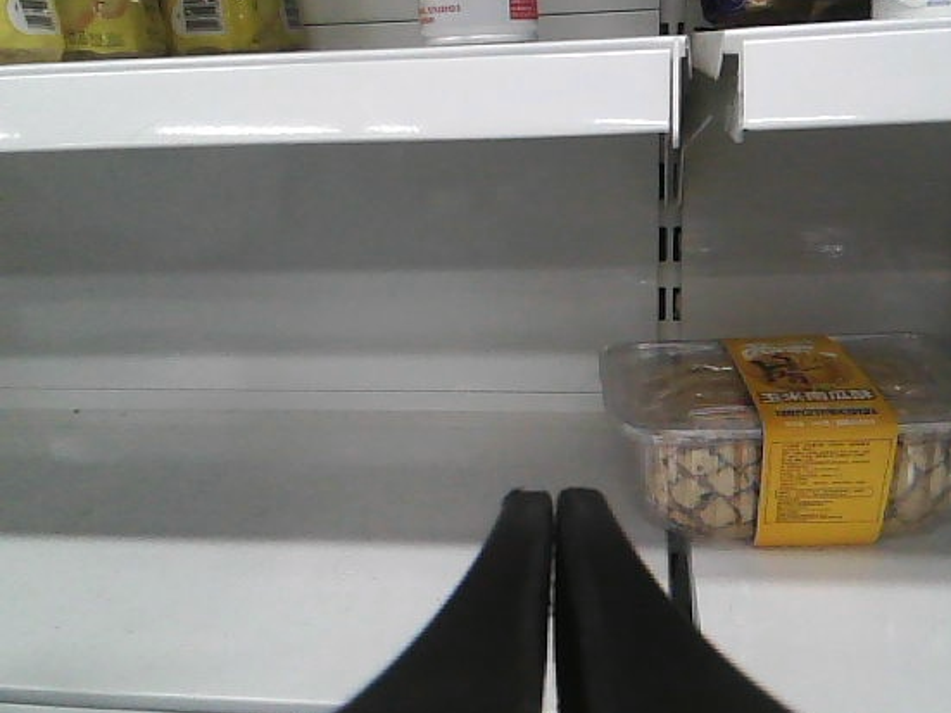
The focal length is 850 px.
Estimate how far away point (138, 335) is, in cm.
76.0
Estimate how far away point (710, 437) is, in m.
0.484
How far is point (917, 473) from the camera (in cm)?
48.8
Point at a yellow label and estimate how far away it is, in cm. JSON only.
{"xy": [831, 425], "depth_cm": 47.4}
